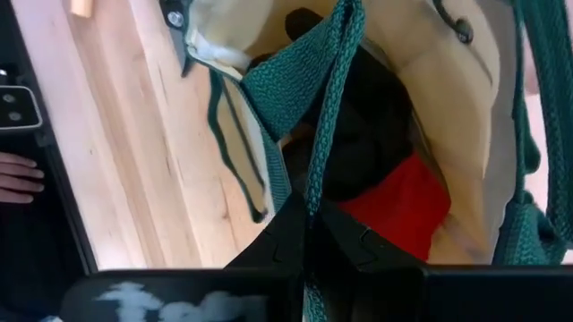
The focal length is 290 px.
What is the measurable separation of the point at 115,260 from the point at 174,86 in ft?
0.700

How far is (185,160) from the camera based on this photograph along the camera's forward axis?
28.3cm

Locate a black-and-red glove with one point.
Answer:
(394,191)

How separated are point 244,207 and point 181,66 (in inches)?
5.66

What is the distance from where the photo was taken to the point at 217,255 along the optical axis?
0.963 ft

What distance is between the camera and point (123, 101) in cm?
29.0

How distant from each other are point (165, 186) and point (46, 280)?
23.2cm

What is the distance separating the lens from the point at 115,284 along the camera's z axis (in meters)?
0.035

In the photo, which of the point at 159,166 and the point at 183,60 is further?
the point at 159,166

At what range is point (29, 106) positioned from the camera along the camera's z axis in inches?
11.74

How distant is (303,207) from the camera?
0.300 feet

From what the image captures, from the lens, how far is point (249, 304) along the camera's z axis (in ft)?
0.120

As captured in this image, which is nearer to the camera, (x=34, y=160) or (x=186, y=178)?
(x=186, y=178)

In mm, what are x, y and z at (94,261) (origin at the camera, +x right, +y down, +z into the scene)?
(-224, 121, 339)

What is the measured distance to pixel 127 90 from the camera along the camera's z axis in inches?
11.26

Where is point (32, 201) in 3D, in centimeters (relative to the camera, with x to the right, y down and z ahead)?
(-30.1, 5.1, 34.4)

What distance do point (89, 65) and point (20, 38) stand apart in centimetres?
9.4
